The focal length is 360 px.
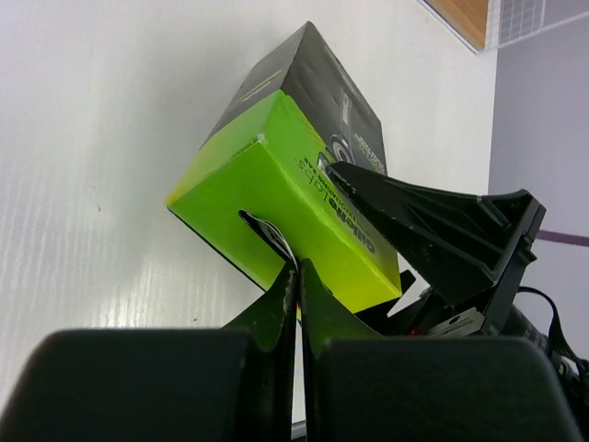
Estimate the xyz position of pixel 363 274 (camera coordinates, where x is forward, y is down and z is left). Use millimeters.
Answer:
(152, 22, -27)

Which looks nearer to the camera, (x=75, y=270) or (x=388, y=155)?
(x=75, y=270)

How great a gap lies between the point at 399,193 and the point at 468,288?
52mm

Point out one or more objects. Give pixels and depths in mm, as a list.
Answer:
- black box [304,102]: 169 mm
- white tabletop [111,138]: 217 mm

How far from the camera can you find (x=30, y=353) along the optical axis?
0.637ft

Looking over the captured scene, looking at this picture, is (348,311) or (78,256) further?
(78,256)

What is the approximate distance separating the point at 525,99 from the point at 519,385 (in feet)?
2.108

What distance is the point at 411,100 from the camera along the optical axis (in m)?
0.401

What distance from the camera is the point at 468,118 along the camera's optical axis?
1.571ft

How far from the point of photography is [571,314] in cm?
47.6

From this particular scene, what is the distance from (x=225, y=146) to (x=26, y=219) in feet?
0.433

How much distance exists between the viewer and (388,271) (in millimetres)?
162

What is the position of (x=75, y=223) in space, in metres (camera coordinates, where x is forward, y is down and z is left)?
(0.206, 0.001, 0.129)

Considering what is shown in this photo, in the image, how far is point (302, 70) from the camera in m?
0.190

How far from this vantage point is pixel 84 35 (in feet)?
0.678

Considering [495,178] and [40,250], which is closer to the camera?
[40,250]

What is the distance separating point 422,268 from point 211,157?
97 millimetres

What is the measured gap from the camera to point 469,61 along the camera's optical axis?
479 millimetres
